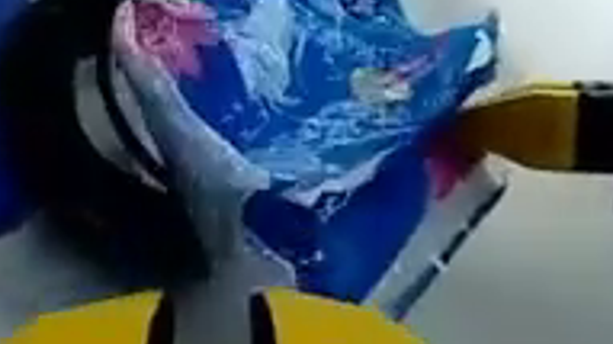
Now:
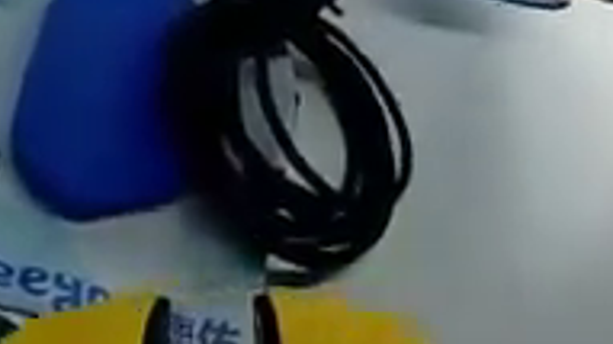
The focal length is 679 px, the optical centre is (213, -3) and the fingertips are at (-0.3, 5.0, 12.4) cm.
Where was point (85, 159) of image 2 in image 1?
out of view
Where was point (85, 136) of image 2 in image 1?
out of view
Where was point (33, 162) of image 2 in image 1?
out of view
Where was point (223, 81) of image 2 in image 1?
[60, 85]
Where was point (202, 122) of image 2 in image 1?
[43, 132]
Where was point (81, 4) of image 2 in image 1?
out of view
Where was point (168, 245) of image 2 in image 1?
[13, 273]
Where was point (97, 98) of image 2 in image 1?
out of view
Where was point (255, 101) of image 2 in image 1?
[97, 103]
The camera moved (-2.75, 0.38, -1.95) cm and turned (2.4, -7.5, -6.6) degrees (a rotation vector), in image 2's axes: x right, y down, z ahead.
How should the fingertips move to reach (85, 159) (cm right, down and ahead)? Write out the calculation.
Same point in image 1: out of view, so can't triangulate
Depth by eye ~ 20.5 cm
Right of the camera ~ -4.0 cm
Down from the camera ~ 5.0 cm
From the fingertips = (right, down, depth) - fingertips = (-4.0, 5.0, 20.5) - (-0.3, 5.0, 12.4) = (-3.7, 0.0, 8.1) cm
Would the fingertips close on that exact spot? no
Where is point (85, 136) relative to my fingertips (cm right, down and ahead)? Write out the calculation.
Same point in image 1: out of view, so can't triangulate
Depth by eye ~ 21.0 cm
Right of the camera ~ -4.1 cm
Down from the camera ~ 4.4 cm
From the fingertips = (right, down, depth) - fingertips = (-4.1, 4.4, 21.0) - (-0.3, 5.0, 12.4) = (-3.8, -0.6, 8.6) cm
Would the fingertips close on that exact spot? no
